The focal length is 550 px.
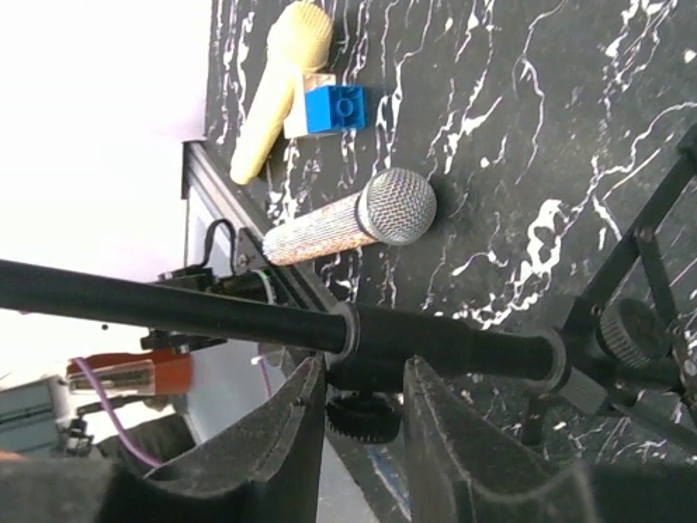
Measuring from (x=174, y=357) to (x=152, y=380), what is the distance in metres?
0.06

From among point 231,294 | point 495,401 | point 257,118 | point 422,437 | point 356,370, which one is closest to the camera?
point 422,437

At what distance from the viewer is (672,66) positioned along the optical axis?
0.784 feet

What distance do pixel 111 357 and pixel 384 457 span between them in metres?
0.66

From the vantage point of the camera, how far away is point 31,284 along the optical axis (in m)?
0.12

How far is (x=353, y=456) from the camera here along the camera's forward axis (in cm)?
53.3

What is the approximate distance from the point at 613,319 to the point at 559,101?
0.532 feet

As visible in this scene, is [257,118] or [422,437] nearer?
[422,437]

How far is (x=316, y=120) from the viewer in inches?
17.30

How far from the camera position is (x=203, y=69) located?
74.0 centimetres

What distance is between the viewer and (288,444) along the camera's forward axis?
0.275 feet

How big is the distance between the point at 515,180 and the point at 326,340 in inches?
8.39

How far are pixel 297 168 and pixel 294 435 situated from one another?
18.70 inches

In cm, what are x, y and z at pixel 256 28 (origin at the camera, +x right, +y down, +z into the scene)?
(-9.4, -23.8, 58.1)

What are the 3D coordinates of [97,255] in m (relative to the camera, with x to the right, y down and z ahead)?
(-0.380, -0.009, 0.849)

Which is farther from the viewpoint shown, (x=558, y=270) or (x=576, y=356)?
(x=558, y=270)

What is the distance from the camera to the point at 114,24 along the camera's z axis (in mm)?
683

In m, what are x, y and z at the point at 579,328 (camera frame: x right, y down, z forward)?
(0.075, 0.022, 0.175)

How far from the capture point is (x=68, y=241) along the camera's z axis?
2.661 feet

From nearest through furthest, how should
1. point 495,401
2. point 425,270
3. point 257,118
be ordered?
point 495,401, point 425,270, point 257,118

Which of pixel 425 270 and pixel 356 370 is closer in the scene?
pixel 356 370

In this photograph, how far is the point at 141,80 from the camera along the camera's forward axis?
735 mm

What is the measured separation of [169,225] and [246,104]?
32.6 centimetres
